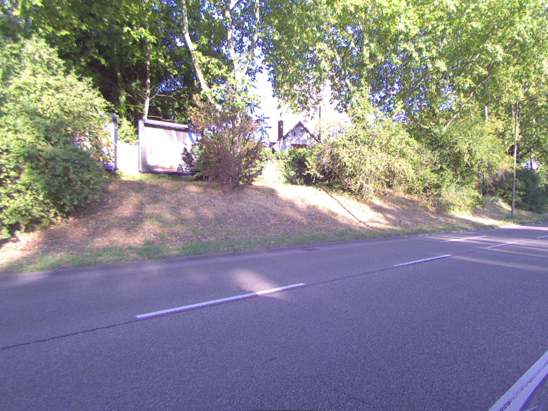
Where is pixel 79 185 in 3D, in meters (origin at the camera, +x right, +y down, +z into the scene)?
(-5.71, -0.58, 10.25)

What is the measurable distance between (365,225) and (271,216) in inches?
194

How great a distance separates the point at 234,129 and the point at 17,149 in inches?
346

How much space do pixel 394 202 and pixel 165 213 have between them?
1615 centimetres

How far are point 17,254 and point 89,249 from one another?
149cm

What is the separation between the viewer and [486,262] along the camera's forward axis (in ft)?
27.8

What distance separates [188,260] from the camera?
8.78 metres

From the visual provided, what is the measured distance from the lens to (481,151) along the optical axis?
23.9 meters

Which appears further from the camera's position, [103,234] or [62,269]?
[103,234]

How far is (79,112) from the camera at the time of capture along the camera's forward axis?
34.4 ft

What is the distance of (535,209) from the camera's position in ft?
123

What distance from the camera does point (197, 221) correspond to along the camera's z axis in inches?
512

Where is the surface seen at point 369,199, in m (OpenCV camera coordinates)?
(6.11, -0.39, 21.44)

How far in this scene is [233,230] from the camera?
12735 millimetres

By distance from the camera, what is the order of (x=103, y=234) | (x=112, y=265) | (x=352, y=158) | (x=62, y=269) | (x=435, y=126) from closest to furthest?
(x=62, y=269), (x=112, y=265), (x=103, y=234), (x=352, y=158), (x=435, y=126)

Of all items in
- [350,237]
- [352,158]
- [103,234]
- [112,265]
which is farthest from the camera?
[352,158]

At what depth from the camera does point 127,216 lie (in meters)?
12.1

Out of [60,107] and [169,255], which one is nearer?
[169,255]

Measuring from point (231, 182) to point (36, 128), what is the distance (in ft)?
26.8

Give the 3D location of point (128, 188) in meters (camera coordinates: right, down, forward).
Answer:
(-5.89, -0.66, 14.12)

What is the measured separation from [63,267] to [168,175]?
1342 cm

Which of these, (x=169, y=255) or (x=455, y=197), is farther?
(x=455, y=197)

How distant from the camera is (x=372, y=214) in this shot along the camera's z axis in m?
19.2
